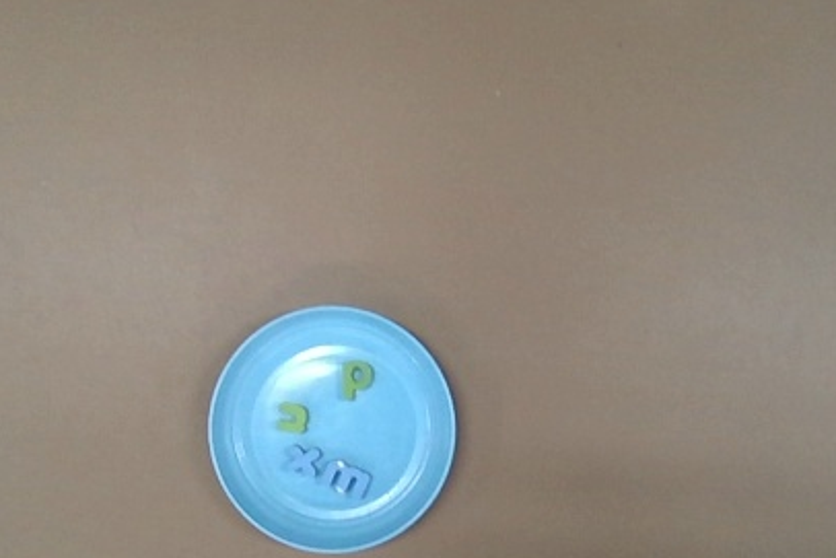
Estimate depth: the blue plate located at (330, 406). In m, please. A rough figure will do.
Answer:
0.66 metres
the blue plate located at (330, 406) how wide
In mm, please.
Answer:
199 millimetres
